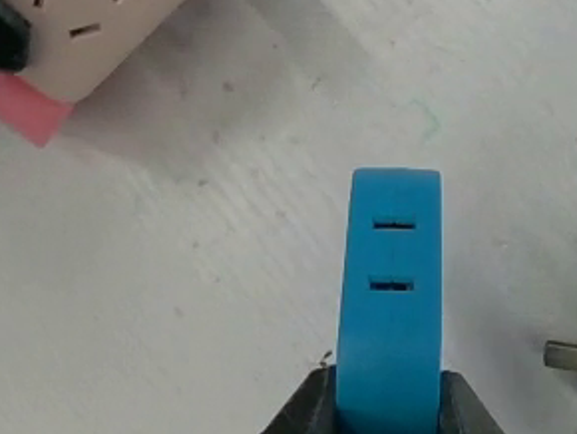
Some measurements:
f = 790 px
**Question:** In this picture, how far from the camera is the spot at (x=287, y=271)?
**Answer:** It's about 25.4 cm away.

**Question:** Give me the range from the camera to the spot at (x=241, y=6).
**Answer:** It's 26.1 cm away.

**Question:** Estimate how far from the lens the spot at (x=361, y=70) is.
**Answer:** I'd estimate 24.7 cm.

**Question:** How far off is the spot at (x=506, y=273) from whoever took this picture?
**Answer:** Looks like 23.1 cm.

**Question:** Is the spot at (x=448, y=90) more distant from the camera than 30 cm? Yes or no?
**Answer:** No.

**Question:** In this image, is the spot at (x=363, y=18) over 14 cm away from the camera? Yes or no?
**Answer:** Yes.

